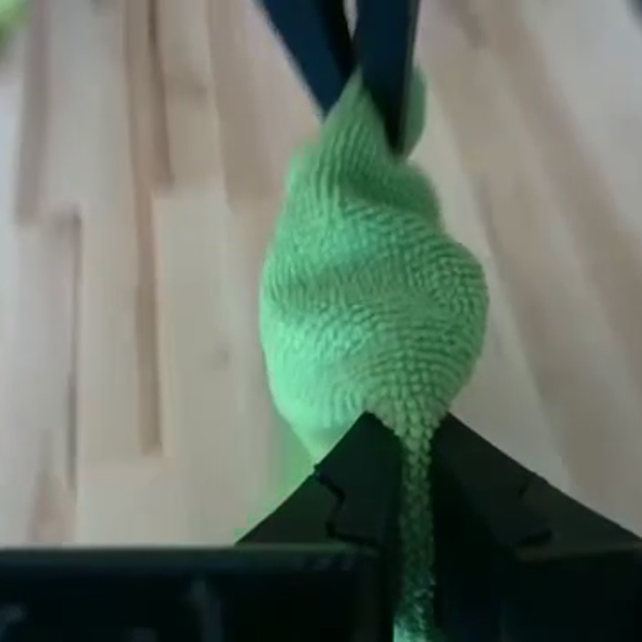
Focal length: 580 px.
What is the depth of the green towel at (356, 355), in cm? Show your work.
Physical size ≈ 4.0 cm
Edges: (263, 341), (469, 373)
Size in pixels = sqrt((469 - 263)^2 + (373 - 341)^2) = 208 px
Distance from the camera = focal length * physical size / size in pixels = 580 * 4.0 / 208 = 11.2 cm
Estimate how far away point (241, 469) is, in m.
0.264
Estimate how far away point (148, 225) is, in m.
0.329
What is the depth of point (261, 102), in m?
0.361
